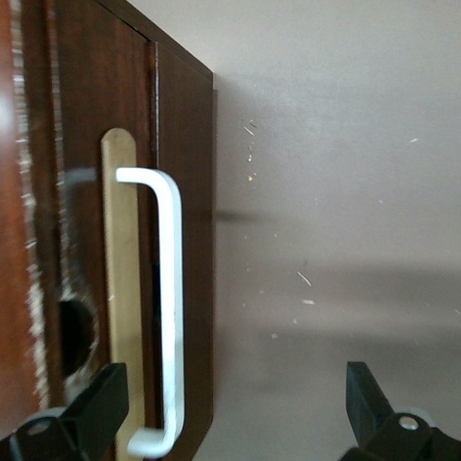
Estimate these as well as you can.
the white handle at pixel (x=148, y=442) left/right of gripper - Left
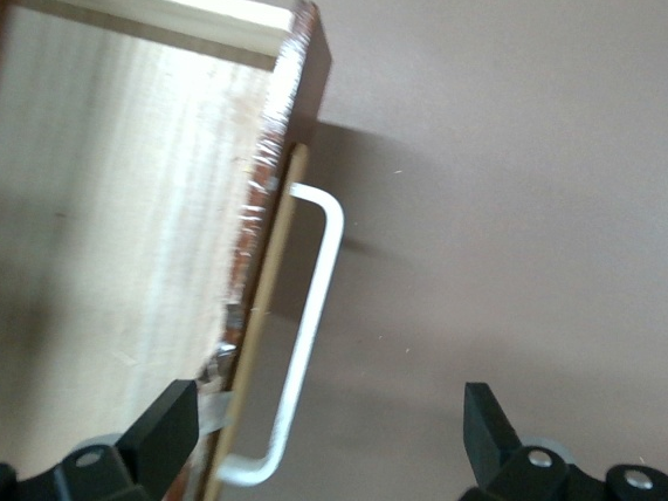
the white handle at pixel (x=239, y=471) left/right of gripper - Left
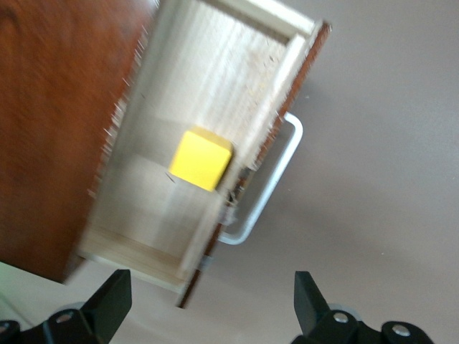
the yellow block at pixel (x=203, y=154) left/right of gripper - Left
